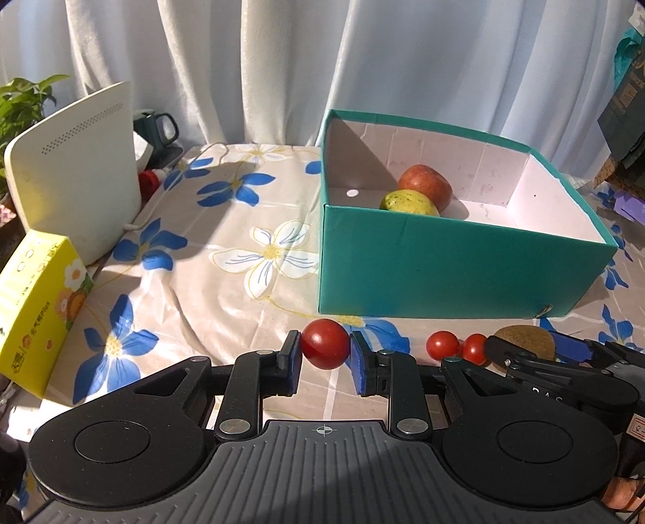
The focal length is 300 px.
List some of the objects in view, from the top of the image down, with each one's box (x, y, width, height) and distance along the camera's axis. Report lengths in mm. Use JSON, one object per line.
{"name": "teal cardboard box", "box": [319, 110, 298, 208], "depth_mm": 179}
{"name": "dark mug", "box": [133, 112, 46, 50], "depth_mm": 387}
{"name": "red apple", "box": [398, 164, 55, 48], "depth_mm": 316}
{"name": "yellow mango", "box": [380, 189, 60, 27], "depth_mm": 276}

